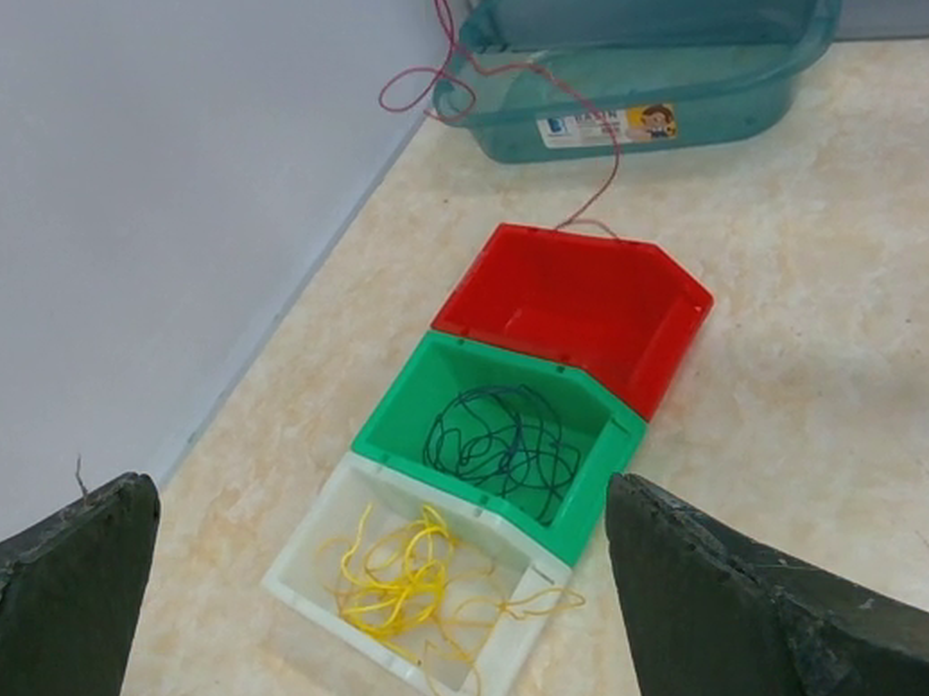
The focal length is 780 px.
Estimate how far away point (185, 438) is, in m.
0.802
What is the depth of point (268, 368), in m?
0.810
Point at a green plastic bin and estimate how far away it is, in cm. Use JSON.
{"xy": [452, 366], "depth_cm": 63.3}
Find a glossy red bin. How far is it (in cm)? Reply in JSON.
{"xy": [590, 304], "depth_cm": 66.0}
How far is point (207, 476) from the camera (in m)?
0.758
